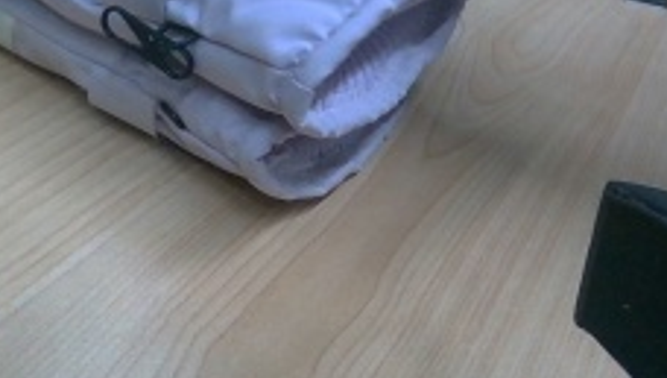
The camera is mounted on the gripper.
Q: Calculate the distance from the spot at (621, 344) to the spot at (285, 232). Give it in cm. Leave out the unit.
A: 10
Q: What's the range from the camera to the spot at (598, 1)? Give it in cm. Leave out the unit.
A: 36
Q: What's farther from the viewpoint: the spot at (621, 344) or the bottom glove at (42, 51)?
A: bottom glove at (42, 51)
